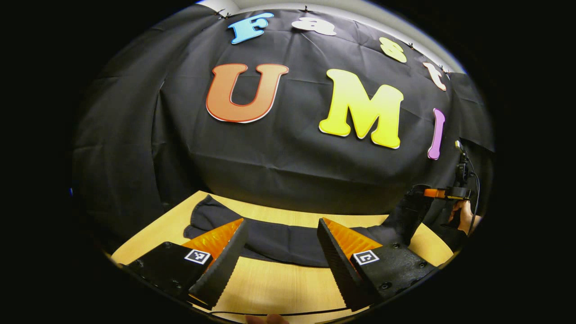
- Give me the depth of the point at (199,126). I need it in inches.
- 18.4 in or so.
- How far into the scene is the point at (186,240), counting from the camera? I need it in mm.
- It's about 266 mm away.
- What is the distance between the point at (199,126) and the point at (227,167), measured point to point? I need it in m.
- They're about 0.220 m apart.
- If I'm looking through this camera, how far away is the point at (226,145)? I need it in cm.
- 48.6 cm or so.
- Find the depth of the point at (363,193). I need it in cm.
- 50.6 cm from the camera.
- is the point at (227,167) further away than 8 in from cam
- Yes.
